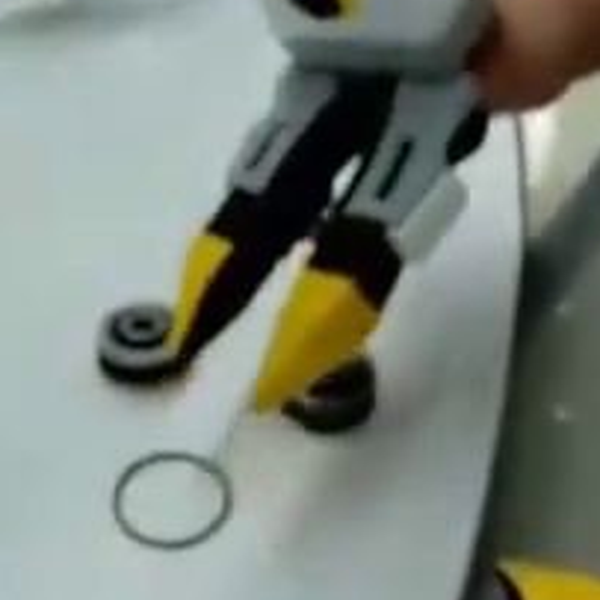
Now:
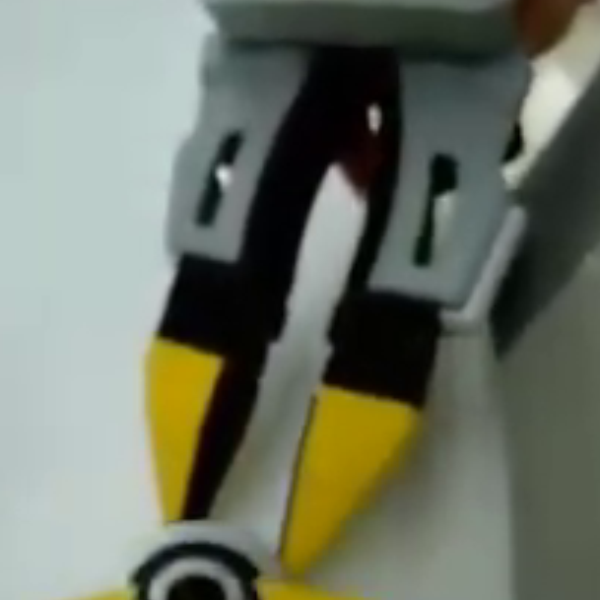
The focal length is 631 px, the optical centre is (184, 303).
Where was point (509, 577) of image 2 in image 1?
[499, 409]
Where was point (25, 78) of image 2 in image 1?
[228, 101]
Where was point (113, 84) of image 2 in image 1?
hidden
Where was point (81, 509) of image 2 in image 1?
[267, 337]
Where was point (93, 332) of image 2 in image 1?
hidden
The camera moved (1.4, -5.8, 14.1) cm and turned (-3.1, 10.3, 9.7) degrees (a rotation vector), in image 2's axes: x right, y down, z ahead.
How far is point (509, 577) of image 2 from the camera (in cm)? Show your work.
In image 1: (499, 409)
Lens distortion: too large to triangulate
Estimated depth ≈ 13.5 cm
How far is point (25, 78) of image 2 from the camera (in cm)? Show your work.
In image 1: (228, 101)
Lens distortion: too large to triangulate
Estimated depth ≈ 38.7 cm
